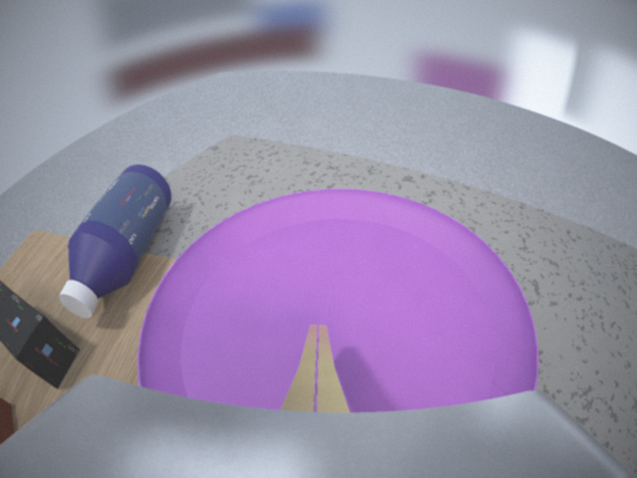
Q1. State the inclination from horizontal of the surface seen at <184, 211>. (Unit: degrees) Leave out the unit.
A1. 0

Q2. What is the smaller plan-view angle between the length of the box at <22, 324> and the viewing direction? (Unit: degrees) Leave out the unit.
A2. 74

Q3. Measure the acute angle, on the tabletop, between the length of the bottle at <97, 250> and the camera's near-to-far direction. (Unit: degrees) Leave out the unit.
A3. 1

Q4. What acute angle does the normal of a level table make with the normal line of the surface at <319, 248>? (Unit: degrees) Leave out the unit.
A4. 0

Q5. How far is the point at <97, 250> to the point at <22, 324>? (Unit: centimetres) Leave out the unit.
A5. 8.6

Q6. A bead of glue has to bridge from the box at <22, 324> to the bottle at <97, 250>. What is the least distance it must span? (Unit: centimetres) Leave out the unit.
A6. 1.8

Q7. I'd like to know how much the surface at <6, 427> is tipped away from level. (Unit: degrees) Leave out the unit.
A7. 90

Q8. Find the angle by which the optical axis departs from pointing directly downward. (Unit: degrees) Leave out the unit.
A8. 47

